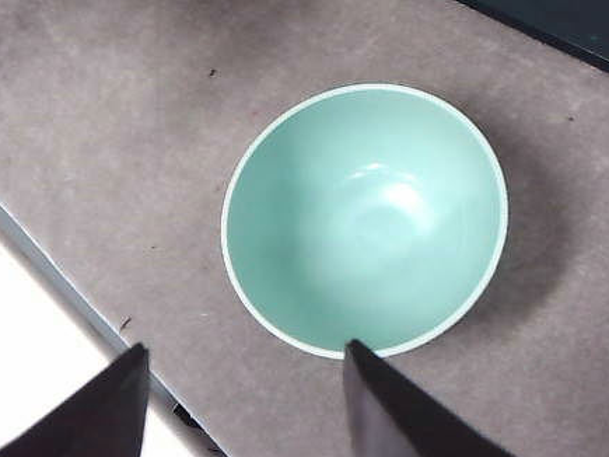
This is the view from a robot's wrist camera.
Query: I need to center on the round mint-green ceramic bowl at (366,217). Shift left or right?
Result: Right for the round mint-green ceramic bowl at (366,217).
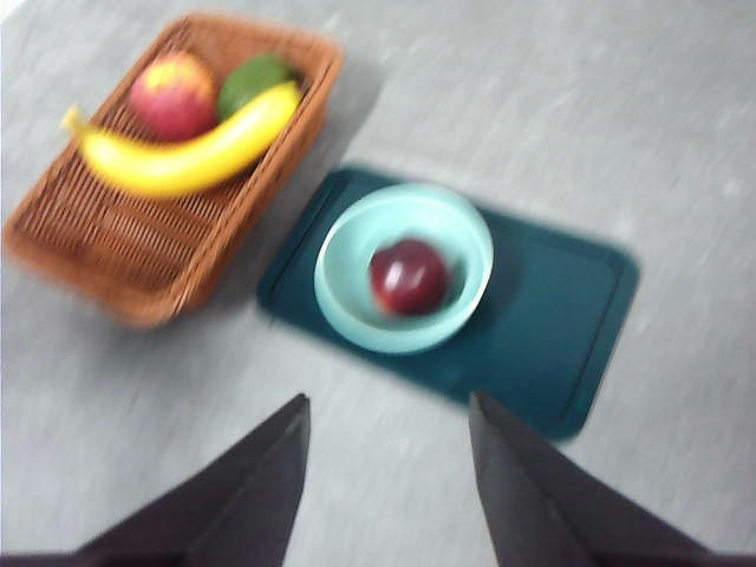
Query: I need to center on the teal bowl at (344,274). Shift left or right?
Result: Left for the teal bowl at (344,274).
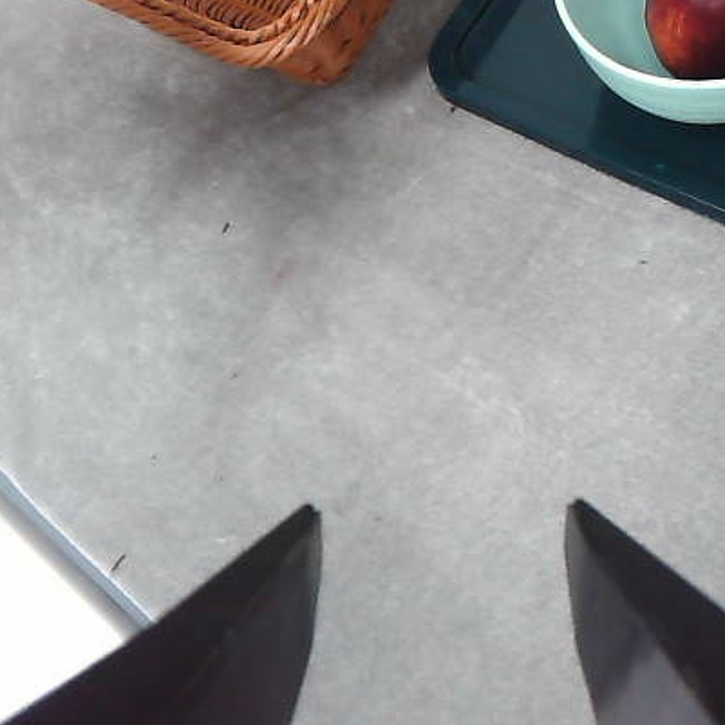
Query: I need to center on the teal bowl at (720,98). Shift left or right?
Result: Right for the teal bowl at (720,98).
